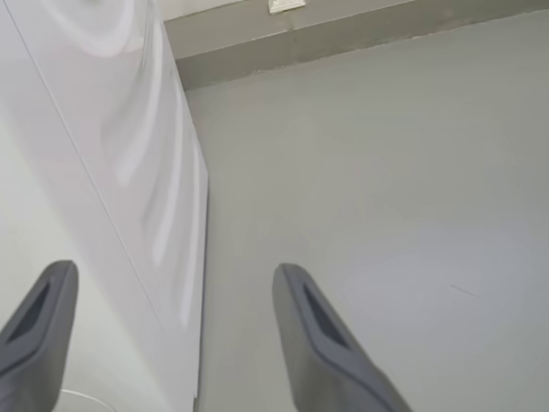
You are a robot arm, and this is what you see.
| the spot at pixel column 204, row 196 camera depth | 26.3 inches |
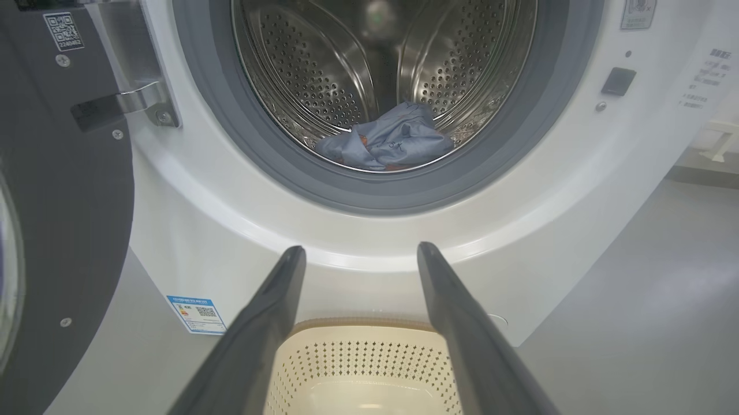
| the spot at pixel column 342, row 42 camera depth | 21.5 inches |
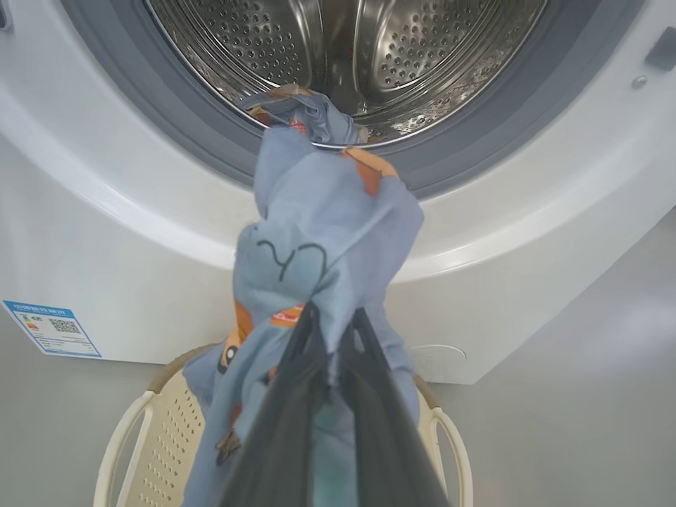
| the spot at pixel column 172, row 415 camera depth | 13.5 inches |
